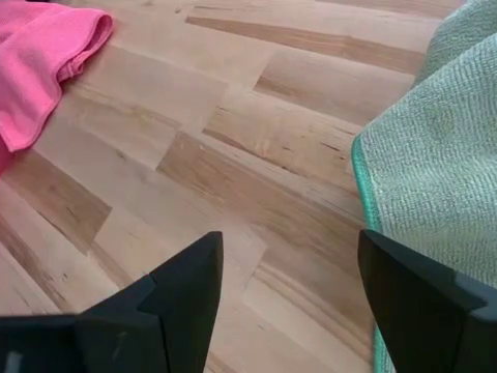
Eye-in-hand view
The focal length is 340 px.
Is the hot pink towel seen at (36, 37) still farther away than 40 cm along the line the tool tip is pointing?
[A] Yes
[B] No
[B] No
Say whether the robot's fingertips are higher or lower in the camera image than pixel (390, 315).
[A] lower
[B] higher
[B] higher
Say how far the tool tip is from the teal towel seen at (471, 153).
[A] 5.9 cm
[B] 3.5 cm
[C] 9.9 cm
[C] 9.9 cm
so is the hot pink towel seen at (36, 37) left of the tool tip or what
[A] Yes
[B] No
[A] Yes
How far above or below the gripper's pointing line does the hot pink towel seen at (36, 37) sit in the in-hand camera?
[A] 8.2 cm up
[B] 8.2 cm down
[A] 8.2 cm up
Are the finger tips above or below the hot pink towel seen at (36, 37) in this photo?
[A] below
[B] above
[A] below
